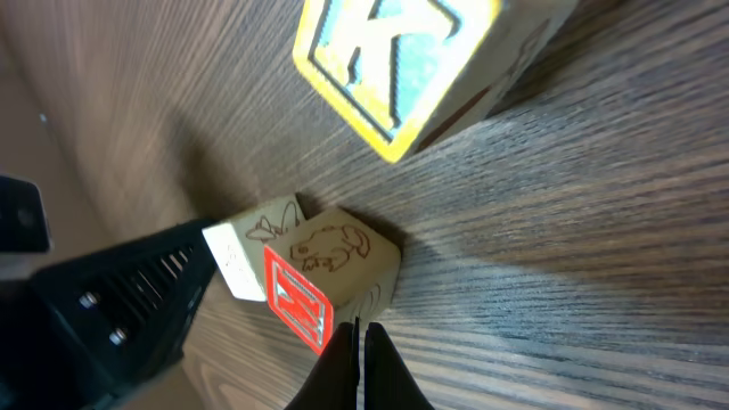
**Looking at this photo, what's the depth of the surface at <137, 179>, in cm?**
Around 30.5 centimetres.

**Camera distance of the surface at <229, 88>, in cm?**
Looks like 14.7 centimetres.

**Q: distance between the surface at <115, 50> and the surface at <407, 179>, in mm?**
About 220 millimetres apart.

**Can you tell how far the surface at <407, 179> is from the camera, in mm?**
101 millimetres.

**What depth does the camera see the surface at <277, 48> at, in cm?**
Estimated at 11.7 centimetres.

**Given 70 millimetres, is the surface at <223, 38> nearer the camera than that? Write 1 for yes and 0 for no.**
0

